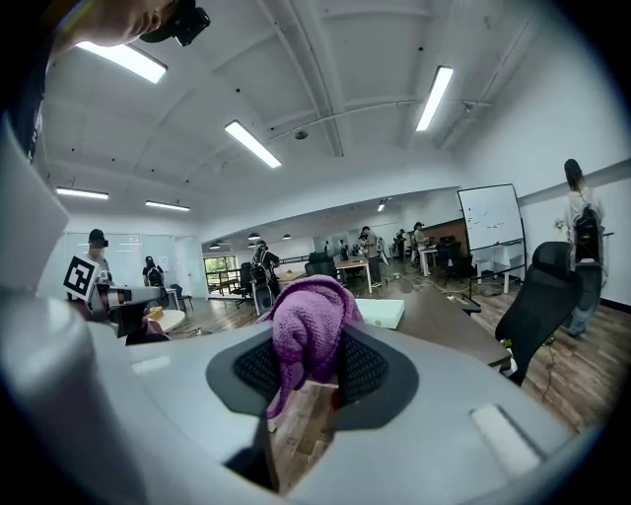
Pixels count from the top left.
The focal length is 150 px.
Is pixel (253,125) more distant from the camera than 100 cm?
yes
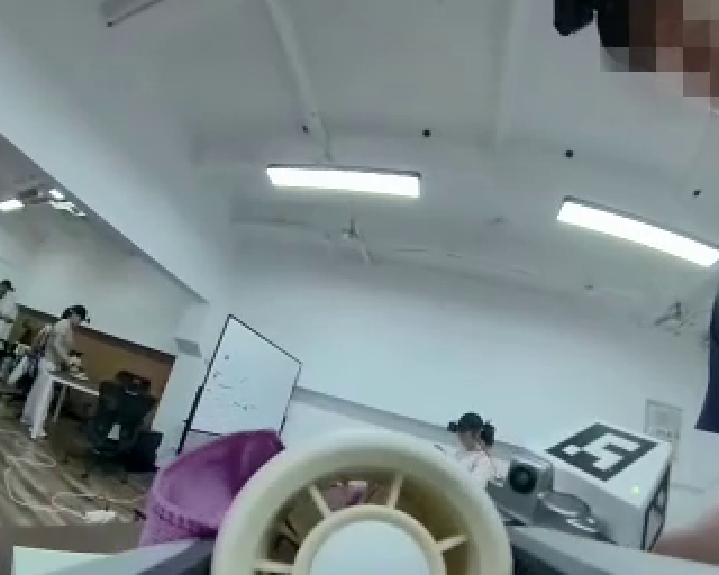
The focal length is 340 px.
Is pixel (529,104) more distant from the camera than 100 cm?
yes
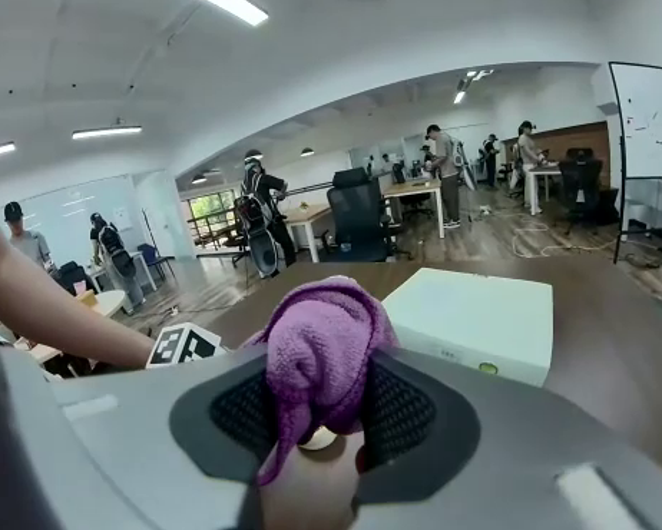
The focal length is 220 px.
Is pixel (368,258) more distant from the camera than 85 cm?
yes
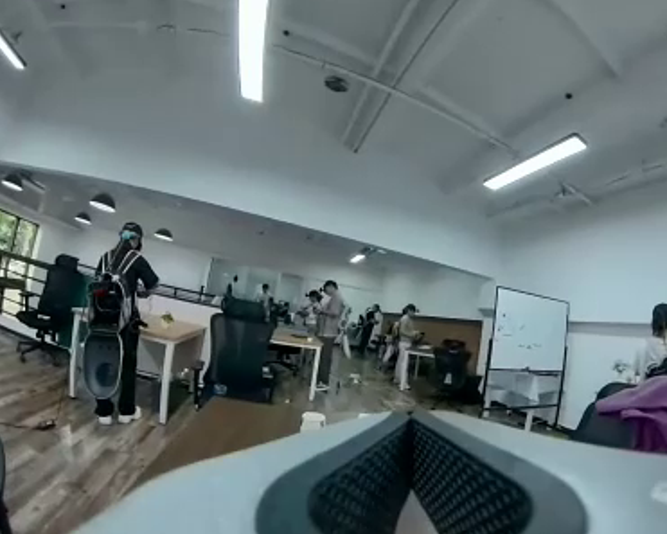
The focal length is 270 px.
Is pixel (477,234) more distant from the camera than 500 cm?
no
